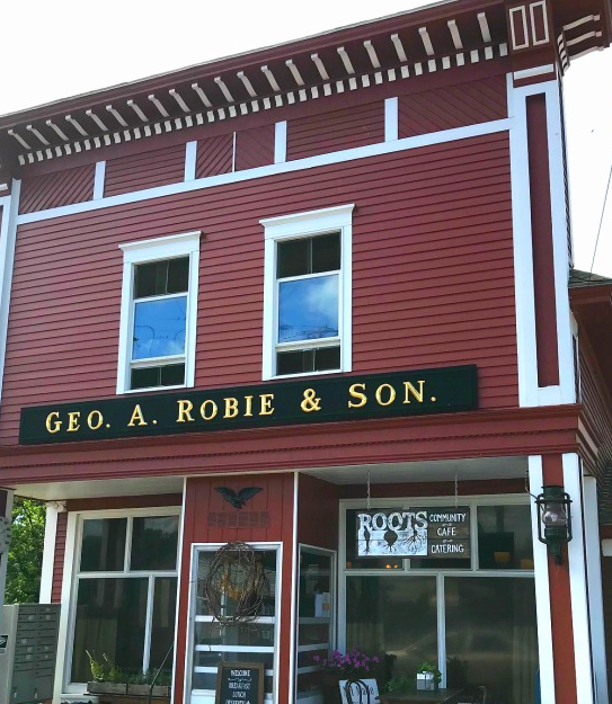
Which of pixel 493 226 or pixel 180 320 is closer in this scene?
pixel 493 226

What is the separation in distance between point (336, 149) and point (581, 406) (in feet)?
14.4

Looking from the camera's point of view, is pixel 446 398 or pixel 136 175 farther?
pixel 136 175

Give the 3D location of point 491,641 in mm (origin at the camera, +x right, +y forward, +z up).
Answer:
(2251, 10694, -3507)

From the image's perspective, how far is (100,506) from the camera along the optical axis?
13.4 metres

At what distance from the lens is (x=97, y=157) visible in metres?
12.6

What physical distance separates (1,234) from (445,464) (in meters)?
7.29

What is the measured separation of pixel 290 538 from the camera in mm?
10097

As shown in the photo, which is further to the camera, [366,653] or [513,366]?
[366,653]

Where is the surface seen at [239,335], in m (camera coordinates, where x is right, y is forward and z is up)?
(-0.81, 10.89, 0.20)

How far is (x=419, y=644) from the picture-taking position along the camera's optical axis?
11.0m

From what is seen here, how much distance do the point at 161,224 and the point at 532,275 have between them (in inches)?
199

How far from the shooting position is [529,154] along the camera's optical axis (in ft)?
31.7

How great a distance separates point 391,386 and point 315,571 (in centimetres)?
267

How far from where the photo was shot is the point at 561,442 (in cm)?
879

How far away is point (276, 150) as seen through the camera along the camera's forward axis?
11.3 meters

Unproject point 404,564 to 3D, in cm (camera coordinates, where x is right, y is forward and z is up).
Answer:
(126, 1138, -273)

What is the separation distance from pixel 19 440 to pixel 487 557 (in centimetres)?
628

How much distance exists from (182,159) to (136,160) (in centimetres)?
74

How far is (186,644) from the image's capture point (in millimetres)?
10327

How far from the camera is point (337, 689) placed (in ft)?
34.0
